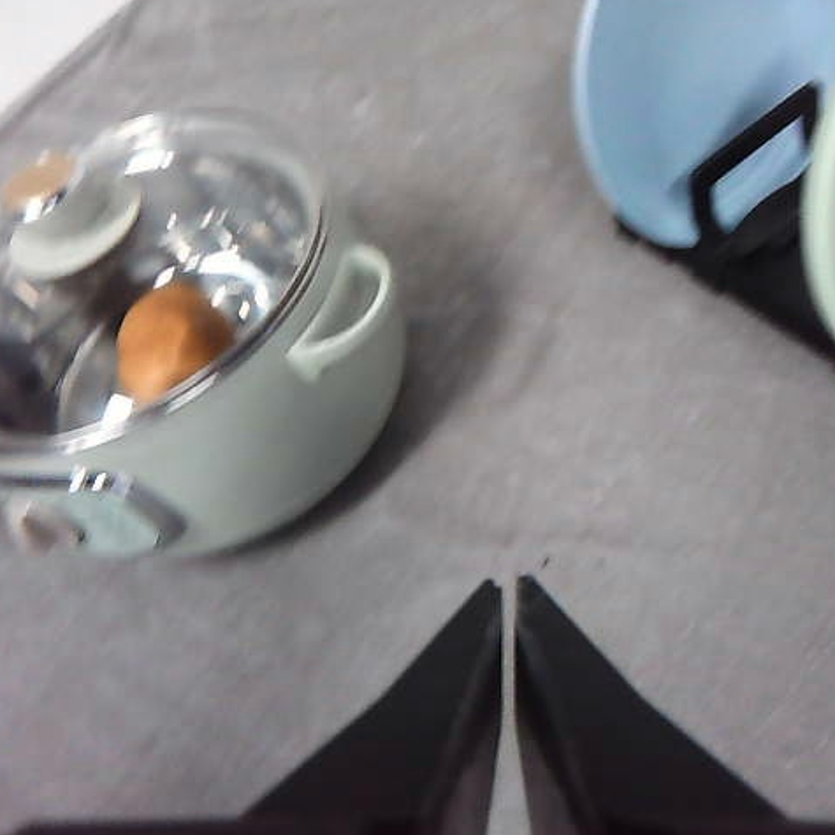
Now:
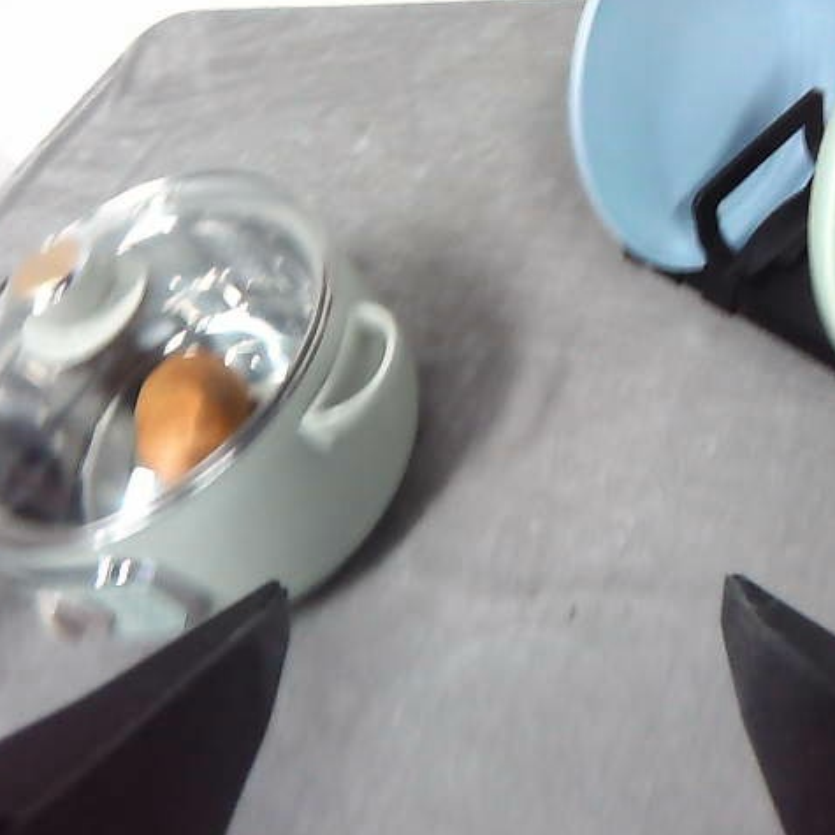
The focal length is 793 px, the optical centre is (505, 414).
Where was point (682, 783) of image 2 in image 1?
hidden
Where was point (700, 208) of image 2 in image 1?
[696, 184]
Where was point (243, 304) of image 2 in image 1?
[234, 247]
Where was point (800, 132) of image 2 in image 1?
[797, 122]
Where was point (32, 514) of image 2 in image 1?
[8, 425]
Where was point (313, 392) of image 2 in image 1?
[302, 325]
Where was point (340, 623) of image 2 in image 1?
[310, 564]
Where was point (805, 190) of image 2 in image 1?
[798, 180]
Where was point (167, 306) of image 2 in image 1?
[159, 242]
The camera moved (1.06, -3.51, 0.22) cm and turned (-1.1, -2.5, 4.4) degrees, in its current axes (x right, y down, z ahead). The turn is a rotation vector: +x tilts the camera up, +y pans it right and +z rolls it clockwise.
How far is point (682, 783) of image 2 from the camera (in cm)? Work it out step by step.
In image 1: hidden, so can't triangulate
Depth by eye ~ 35.8 cm
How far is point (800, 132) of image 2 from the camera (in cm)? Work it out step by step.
In image 1: (797, 122)
Lens distortion: small
With the camera's turn undone = (797, 122) rotated by (1.1, 2.5, -4.4) degrees = (815, 76)
Disparity in y = 76 - 132 = -56 px
Pixels from centre = 76 - 414 = -338 px
Depth = (focal length * move down - pixels from centre * move ahead) / disparity = (793 * (-3.51) - (-338) * 0.22) / (-56) = (-2783.43 - (-74.36)) / (-56) = -2709.07 / (-56) = 48.4 cm
